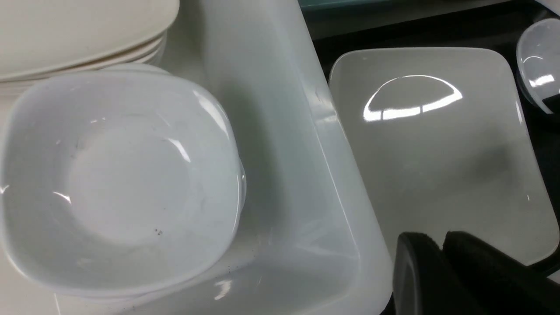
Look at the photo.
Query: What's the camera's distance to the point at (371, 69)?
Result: 42.6 centimeters.
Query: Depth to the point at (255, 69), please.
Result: 26.7 centimeters.
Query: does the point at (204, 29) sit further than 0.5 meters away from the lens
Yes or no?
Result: No.
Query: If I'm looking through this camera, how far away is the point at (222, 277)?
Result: 32.1 centimeters.
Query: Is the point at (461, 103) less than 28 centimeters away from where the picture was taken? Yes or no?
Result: No.
